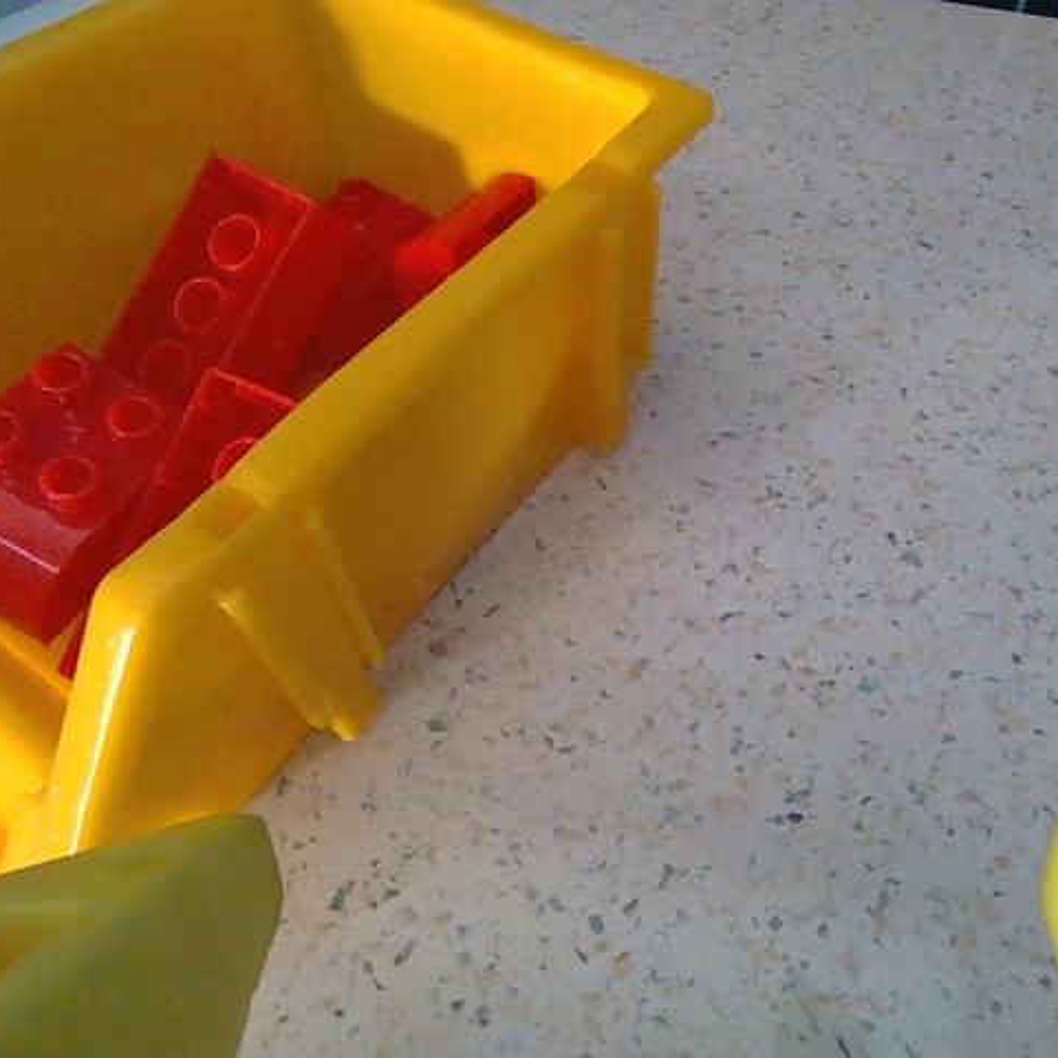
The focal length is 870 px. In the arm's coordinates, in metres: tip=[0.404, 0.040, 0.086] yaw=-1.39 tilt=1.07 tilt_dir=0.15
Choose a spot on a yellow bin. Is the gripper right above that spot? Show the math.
Yellow bin: pixel (466, 441)
Where the gripper would land: (633, 970)
Offset right in the picture ≈ -0.034 m
Offset up in the picture ≈ 0.081 m
Picture right, in the arm's axes = (cos(yaw), sin(yaw)) = (cos(-1.39), sin(-1.39)) = (0.180, -0.984)
Picture up, in the arm's axes = (-sin(yaw), cos(yaw)) = (0.984, 0.180)
Move = offset right × picture right + offset up × picture up = -0.034 × (0.180, -0.984) + 0.081 × (0.984, 0.180) = (0.074, 0.048) m
Goal = tip + move = (0.404, 0.040) + (0.074, 0.048) = (0.478, 0.088) m
Length of the move = √(0.074² + 0.048²) = 0.088 m
Lined up (within 0.02 m)? 0.088 ≥ 0.02, so no
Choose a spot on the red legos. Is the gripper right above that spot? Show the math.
Red legos: pixel (179, 375)
Where the gripper would land: (633, 970)
Offset right in the picture ≈ -0.102 m
Offset up in the picture ≈ 0.113 m
Picture right, in the arm's axes = (cos(yaw), sin(yaw)) = (cos(-1.39), sin(-1.39)) = (0.180, -0.984)
Picture up, in the arm's axes = (-sin(yaw), cos(yaw)) = (0.984, 0.180)
Move = offset right × picture right + offset up × picture up = -0.102 × (0.180, -0.984) + 0.113 × (0.984, 0.180) = (0.093, 0.121) m
Goal = tip + move = (0.404, 0.040) + (0.093, 0.121) = (0.497, 0.161) m
Length of the move = √(0.093² + 0.121²) = 0.153 m
Lined up (within 0.02 m)? 0.153 ≥ 0.02, so no
